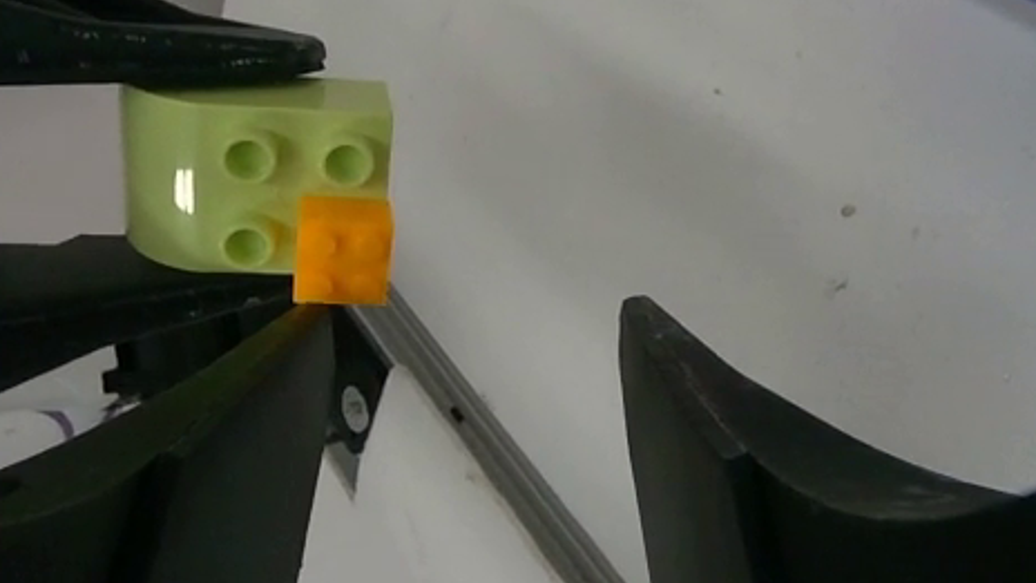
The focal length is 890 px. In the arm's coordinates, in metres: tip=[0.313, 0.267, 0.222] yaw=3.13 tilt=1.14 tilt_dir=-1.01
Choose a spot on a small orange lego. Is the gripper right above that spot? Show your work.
Small orange lego: pixel (347, 231)
Spot straight below the gripper: (971, 258)
Gap right in the image ≈ -0.013 m
Gap up in the image ≈ 0.014 m
Image right, in the arm's axes = (cos(yaw), sin(yaw)) = (cos(3.13), sin(3.13)) = (-1.000, 0.012)
Image up, in the arm's axes = (-sin(yaw), cos(yaw)) = (-0.012, -1.000)
Move = gap right × image right + gap up × image up = -0.013 × (-1.000, 0.012) + 0.014 × (-0.012, -1.000) = (0.013, -0.014) m
Goal = tip + move = (0.313, 0.267) + (0.013, -0.014) = (0.326, 0.253) m
Distance to move = √(0.013² + (-0.014)²) = 0.019 m
Lined up (within 0.02 m)? 0.019 < 0.02, so yes
